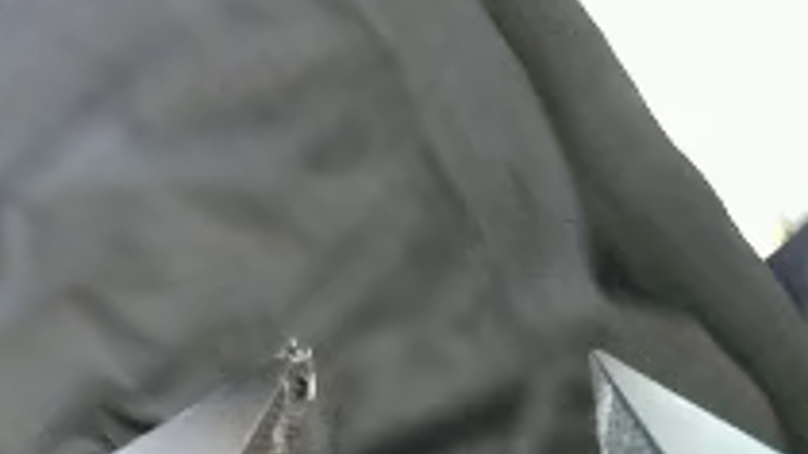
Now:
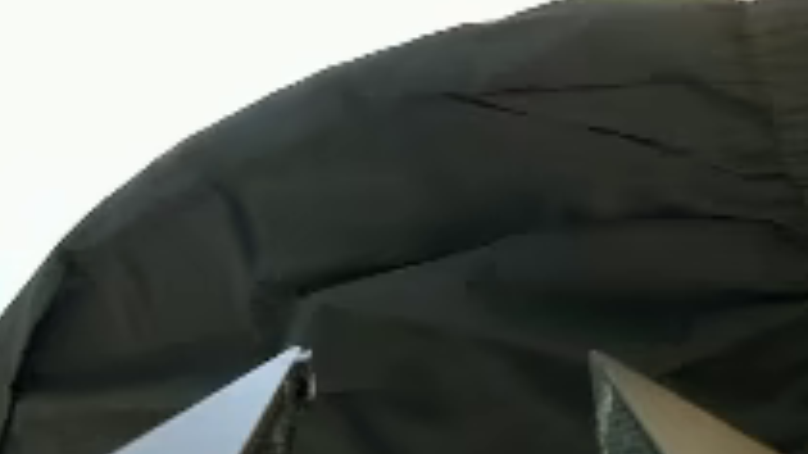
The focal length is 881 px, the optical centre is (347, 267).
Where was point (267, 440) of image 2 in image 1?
on the gripper
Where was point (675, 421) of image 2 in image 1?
on the gripper
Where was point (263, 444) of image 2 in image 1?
on the gripper
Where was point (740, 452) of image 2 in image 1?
on the gripper
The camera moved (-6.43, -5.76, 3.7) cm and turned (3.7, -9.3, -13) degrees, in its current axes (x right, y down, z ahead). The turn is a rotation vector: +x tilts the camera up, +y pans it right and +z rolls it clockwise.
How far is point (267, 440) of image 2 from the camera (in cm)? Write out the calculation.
Match in image 1: it moves with the camera, so can't triangulate
Depth ≈ 14.1 cm
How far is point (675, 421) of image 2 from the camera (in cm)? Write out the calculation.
Match in image 1: it moves with the camera, so can't triangulate
Depth ≈ 12.9 cm
